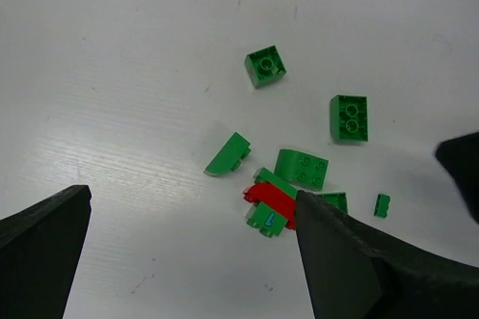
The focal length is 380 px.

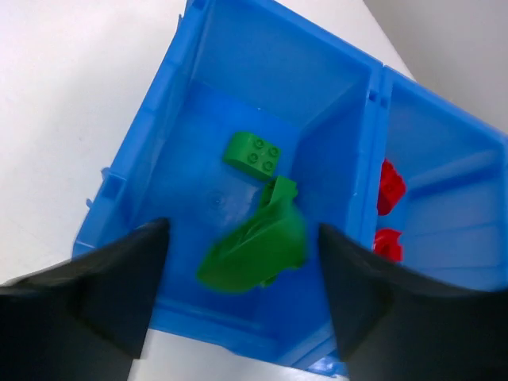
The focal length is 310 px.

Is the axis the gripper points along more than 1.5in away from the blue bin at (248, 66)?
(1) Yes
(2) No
2
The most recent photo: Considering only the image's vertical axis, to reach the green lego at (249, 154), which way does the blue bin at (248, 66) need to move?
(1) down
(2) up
1
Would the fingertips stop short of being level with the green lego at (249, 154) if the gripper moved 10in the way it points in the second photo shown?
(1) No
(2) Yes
1
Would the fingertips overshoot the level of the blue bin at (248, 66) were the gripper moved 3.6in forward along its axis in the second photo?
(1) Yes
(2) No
2
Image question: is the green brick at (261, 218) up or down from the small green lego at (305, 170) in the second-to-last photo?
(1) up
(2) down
2
